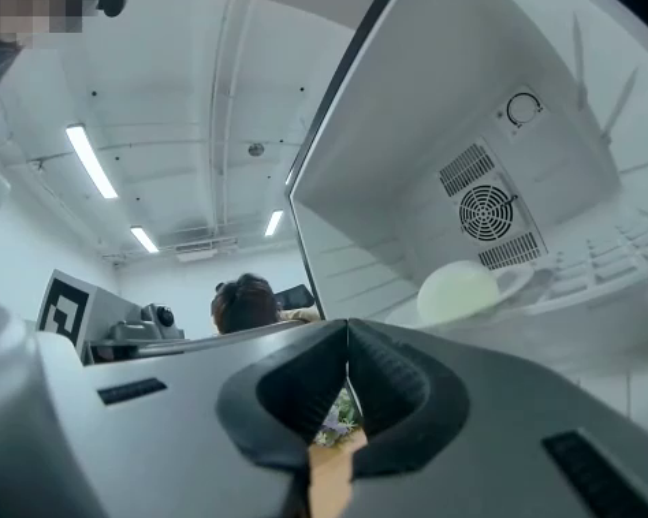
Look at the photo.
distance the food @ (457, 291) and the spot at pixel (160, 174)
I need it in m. approximately 3.815 m
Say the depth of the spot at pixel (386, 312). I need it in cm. approximately 32.7 cm
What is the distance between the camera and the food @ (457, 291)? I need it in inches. approximately 6.0 in
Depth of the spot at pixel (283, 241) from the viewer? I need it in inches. approximately 212.5 in
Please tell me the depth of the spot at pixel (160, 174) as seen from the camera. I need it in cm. approximately 260.4 cm
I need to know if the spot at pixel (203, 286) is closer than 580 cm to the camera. yes
